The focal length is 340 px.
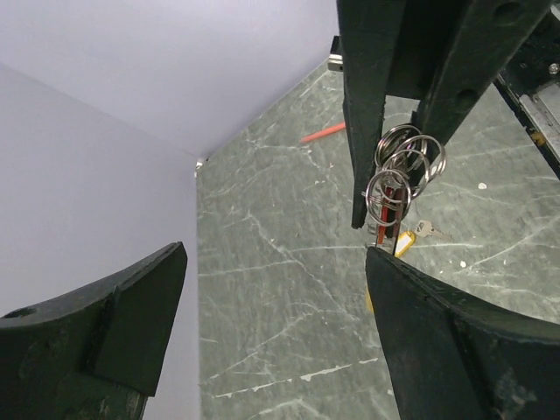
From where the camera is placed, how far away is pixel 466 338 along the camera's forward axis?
76 millimetres

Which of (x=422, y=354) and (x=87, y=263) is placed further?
(x=87, y=263)

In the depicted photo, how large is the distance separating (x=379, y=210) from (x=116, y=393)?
12.9 centimetres

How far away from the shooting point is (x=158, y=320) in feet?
0.395

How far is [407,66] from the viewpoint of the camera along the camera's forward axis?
14.6 centimetres

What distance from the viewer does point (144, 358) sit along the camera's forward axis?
0.110 meters

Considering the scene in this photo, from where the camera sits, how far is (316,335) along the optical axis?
558 millimetres

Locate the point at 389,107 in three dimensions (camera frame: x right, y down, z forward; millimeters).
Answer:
(191, -181, 589)

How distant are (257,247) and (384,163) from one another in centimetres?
58.3

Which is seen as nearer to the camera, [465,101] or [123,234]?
[465,101]

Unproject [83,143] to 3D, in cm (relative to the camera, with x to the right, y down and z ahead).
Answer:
(-44.3, -15.5, 76.9)

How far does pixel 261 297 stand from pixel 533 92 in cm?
53.8

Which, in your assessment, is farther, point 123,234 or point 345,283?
point 123,234

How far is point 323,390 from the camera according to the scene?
52.1 centimetres

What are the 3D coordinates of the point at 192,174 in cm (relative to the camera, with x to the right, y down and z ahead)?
(-25.0, -10.9, 99.3)

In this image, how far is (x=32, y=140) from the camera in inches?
27.11

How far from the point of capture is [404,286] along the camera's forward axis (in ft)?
0.356

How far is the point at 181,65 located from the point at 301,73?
0.916 feet

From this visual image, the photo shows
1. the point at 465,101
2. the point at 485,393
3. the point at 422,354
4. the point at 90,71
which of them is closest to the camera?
the point at 485,393

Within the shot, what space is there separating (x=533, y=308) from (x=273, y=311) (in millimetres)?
400

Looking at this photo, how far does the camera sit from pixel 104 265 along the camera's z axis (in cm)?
69.5

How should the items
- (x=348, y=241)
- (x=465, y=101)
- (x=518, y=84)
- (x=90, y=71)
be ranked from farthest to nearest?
(x=90, y=71) → (x=348, y=241) → (x=518, y=84) → (x=465, y=101)

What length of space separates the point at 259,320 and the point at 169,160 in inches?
20.78
